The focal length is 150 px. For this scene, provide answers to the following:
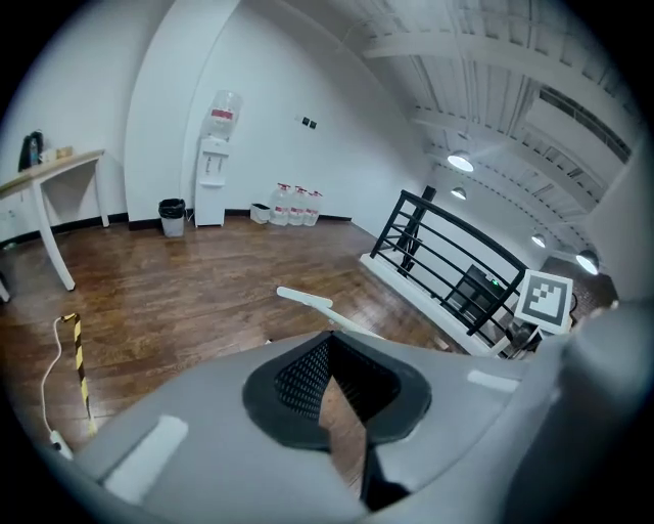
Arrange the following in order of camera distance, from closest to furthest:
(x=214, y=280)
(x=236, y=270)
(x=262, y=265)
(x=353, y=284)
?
(x=214, y=280) < (x=236, y=270) < (x=262, y=265) < (x=353, y=284)

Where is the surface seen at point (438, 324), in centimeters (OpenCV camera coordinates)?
(116.3, 71.2, 135.7)

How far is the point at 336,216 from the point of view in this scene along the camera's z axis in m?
3.097

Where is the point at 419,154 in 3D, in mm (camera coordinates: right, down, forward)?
(2725, -3113, 3744)

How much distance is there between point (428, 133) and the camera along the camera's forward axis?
3.163 meters

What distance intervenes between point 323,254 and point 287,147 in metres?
1.439

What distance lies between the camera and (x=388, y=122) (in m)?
2.403

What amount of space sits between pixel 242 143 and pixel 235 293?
1.586 m

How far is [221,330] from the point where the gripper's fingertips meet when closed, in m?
0.878

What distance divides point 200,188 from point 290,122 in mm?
1304

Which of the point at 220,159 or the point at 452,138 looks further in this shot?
the point at 452,138

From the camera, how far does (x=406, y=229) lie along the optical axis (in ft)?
7.838

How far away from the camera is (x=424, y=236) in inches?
200.02

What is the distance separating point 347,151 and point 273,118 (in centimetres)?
136.9

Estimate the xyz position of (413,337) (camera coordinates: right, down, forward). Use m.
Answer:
(0.708, 0.667, 1.118)

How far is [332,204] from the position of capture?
283.1 centimetres

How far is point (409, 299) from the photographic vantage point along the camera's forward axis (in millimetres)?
1578

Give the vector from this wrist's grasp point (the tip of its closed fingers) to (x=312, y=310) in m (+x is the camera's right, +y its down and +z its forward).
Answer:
(-0.122, 0.315, 0.929)

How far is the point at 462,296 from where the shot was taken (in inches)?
49.01

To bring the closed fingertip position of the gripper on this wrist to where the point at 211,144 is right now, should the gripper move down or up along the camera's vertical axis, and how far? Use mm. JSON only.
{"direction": "up", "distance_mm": 1047}

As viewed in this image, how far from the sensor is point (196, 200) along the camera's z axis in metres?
1.160

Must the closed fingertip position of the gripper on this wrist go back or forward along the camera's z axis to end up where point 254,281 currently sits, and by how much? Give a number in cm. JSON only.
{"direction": "forward", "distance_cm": 94.7}

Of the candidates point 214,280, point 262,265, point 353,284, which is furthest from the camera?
point 353,284

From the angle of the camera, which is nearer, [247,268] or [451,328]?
[247,268]

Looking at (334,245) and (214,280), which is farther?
(334,245)

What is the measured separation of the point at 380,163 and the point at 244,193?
2823 mm

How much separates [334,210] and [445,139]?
382.5cm
